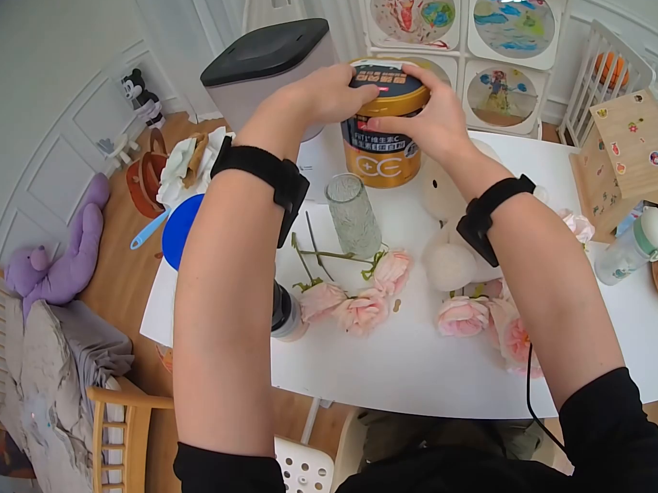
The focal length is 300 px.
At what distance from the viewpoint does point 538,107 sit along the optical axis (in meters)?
1.163

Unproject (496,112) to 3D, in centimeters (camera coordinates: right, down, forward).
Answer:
(93.8, -78.5, 137.6)

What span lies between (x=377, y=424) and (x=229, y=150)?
58.3 cm

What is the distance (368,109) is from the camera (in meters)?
0.327

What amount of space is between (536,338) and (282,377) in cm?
38.5

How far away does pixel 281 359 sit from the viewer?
465 mm

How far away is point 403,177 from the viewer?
1.477 feet

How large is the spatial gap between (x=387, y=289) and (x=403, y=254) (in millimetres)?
59

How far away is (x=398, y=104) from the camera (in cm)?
31.5

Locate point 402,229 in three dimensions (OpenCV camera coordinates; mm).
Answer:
(129, -31, 512)

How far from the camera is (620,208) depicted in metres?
0.315

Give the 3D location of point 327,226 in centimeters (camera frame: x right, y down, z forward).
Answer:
(-0.3, -3.8, 56.6)

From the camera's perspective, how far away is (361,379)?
0.410m

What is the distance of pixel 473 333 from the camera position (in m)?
0.396

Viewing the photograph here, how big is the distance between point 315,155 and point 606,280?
572 millimetres

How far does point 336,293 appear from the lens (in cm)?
44.6
